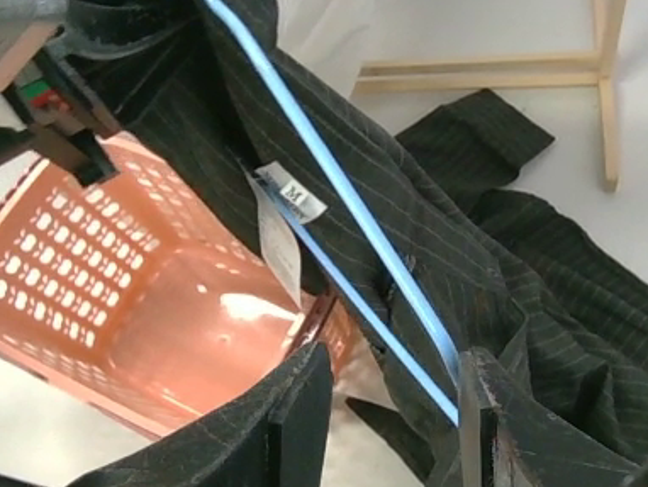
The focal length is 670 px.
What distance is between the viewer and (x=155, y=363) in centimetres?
67.9

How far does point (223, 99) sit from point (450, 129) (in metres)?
0.442

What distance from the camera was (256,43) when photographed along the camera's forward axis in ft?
0.874

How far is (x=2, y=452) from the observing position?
684 mm

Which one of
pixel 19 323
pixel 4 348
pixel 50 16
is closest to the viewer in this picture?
pixel 50 16

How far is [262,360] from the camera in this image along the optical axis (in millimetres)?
651

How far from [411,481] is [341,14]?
45.4 cm

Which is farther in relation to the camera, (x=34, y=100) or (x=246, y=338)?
(x=246, y=338)

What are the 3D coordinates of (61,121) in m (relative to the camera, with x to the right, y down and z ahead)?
(-0.086, -0.040, 0.237)

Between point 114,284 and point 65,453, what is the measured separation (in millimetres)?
168

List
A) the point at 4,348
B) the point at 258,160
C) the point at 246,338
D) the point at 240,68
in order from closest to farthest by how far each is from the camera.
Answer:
1. the point at 240,68
2. the point at 258,160
3. the point at 4,348
4. the point at 246,338

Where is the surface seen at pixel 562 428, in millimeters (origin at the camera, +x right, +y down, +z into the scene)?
(34, 26, 89)

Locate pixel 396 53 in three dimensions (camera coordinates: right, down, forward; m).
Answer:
(0.086, -0.222, 0.786)

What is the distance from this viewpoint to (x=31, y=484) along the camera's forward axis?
2.172ft

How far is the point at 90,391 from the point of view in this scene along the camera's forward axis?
19.50 inches

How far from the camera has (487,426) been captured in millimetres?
98

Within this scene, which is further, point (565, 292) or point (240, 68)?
point (565, 292)

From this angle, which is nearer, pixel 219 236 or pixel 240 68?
pixel 240 68

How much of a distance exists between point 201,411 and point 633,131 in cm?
51.8

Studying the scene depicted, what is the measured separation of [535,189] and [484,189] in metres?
0.055

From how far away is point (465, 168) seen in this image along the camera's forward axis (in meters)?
0.678

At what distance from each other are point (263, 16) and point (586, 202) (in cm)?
47.0

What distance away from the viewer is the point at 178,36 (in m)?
0.273
